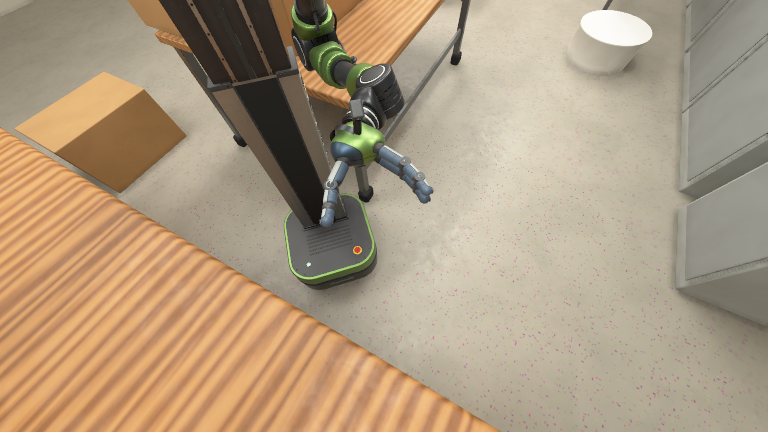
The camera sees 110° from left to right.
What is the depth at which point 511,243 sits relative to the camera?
1725 mm

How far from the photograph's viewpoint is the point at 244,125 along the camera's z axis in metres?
0.863

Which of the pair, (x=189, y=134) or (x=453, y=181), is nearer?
(x=453, y=181)

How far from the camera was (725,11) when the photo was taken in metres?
2.282

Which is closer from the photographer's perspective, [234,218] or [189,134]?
[234,218]

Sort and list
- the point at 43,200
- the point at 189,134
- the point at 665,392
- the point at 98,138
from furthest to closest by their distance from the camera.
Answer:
1. the point at 189,134
2. the point at 98,138
3. the point at 665,392
4. the point at 43,200

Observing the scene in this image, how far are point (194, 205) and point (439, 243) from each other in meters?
1.751

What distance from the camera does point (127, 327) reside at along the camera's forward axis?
66.6 cm

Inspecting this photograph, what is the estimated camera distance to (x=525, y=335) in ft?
4.824

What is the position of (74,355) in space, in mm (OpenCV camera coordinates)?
(-735, 331, 640)

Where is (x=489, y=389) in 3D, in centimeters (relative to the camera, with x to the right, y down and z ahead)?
(53.2, 87.6, 135.9)

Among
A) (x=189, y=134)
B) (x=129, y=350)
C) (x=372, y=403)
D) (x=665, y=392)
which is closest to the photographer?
(x=372, y=403)

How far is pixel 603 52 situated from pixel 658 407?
2.594m

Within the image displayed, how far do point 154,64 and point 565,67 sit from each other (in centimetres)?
407.9

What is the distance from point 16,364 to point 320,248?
3.281 feet

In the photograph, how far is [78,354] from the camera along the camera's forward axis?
64.0 cm

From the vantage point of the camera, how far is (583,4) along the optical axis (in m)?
3.060

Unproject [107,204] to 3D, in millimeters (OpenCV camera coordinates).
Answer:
(-864, -36, 841)

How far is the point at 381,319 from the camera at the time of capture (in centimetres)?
153.2

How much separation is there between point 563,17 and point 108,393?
432.8 centimetres

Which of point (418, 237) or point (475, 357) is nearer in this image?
point (475, 357)

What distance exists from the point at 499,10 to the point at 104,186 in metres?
4.150

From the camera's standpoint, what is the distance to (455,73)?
2.549 meters
